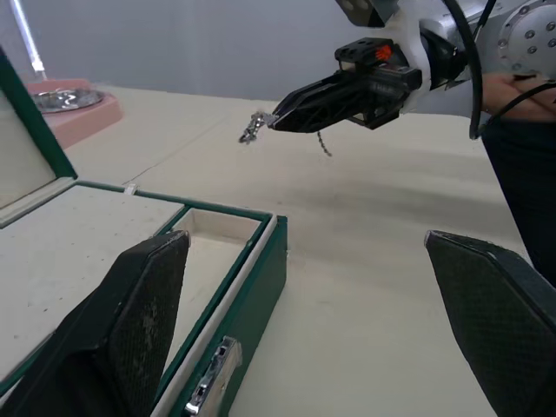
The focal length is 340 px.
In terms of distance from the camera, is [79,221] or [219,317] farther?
[79,221]

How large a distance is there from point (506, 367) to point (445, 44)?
0.781 feet

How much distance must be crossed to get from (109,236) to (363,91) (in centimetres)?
18.9

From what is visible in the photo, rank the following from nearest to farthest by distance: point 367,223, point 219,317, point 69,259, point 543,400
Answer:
point 543,400, point 219,317, point 69,259, point 367,223

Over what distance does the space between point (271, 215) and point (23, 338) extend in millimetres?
135

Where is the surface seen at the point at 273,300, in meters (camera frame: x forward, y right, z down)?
(0.221, -0.002, 0.060)

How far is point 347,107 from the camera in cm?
24.0

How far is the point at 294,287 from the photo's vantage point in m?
0.245

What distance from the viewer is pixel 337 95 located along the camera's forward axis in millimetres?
232

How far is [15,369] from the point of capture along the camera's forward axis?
13.1 cm

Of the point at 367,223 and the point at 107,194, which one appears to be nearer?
the point at 107,194

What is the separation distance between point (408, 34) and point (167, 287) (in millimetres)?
233

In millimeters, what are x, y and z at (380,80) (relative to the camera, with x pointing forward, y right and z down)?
(230, 70, -85)

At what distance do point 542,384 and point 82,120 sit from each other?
0.587m

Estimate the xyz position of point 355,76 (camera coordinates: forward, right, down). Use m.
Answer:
(0.238, 0.055, -0.091)

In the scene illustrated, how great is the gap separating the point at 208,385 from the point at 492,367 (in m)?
0.097

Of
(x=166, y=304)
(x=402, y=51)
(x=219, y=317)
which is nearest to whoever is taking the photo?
(x=166, y=304)

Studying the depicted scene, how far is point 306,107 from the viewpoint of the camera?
0.749 feet

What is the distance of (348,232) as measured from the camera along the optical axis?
11.79 inches

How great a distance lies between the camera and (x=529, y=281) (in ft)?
0.214

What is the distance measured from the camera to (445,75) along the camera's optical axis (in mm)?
248

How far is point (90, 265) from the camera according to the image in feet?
0.595

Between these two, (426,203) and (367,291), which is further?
(426,203)
